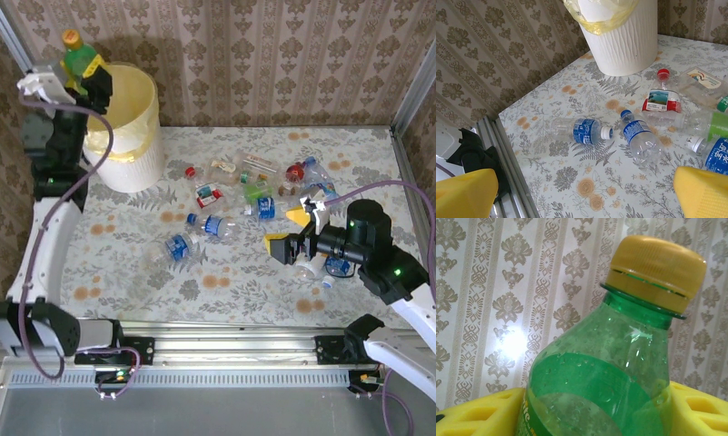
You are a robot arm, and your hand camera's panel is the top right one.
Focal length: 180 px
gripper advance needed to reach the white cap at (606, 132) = 284 millimetres
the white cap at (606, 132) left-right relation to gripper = right
